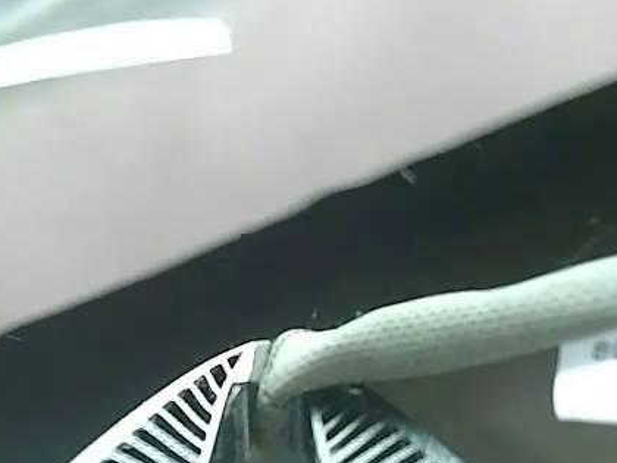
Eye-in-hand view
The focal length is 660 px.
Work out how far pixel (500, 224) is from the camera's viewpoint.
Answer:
approximately 62.4 centimeters
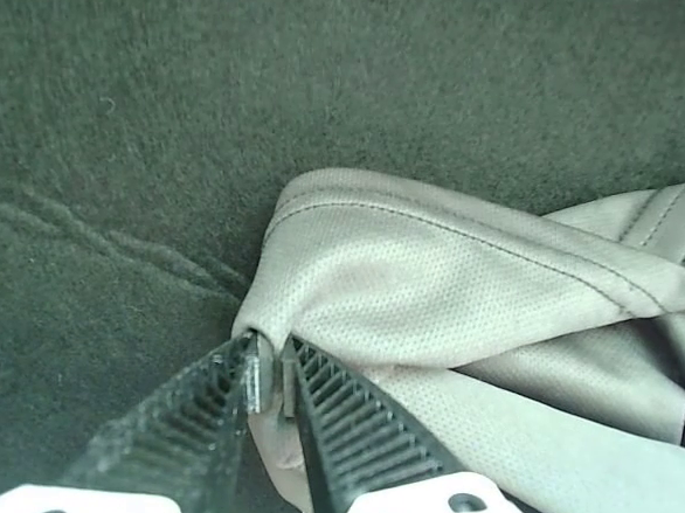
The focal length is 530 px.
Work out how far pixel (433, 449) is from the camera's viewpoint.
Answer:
approximately 9.0 centimeters
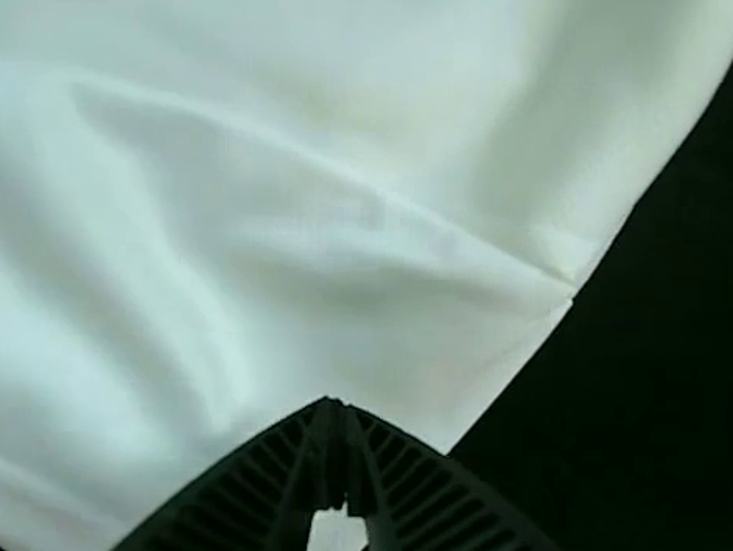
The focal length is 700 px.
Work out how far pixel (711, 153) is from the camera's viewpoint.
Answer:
approximately 13.8 centimeters
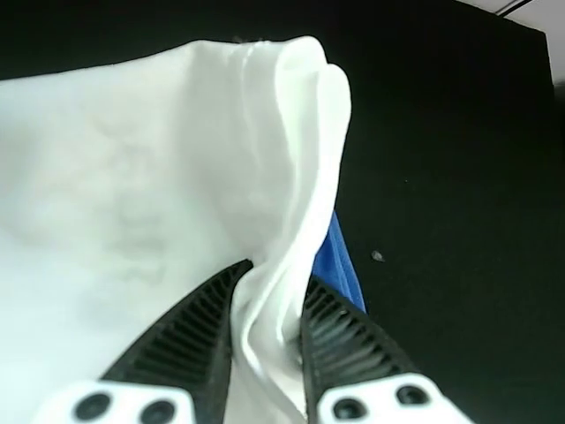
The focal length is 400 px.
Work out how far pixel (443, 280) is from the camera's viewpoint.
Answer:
approximately 28.7 centimeters
